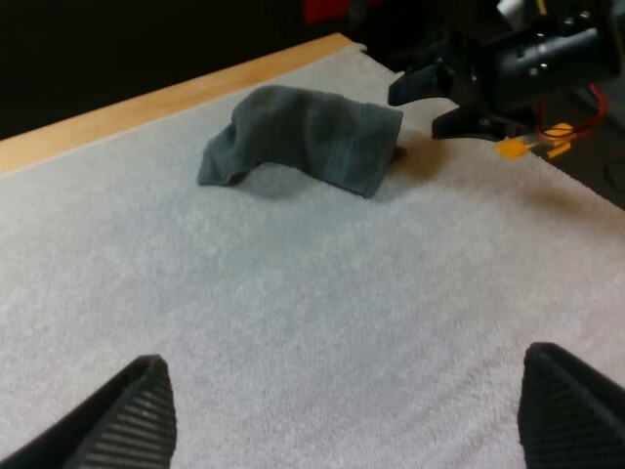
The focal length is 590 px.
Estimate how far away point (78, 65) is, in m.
0.840
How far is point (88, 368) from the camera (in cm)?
46.1
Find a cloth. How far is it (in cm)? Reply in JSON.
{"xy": [337, 139], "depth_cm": 65.0}
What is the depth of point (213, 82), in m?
0.758
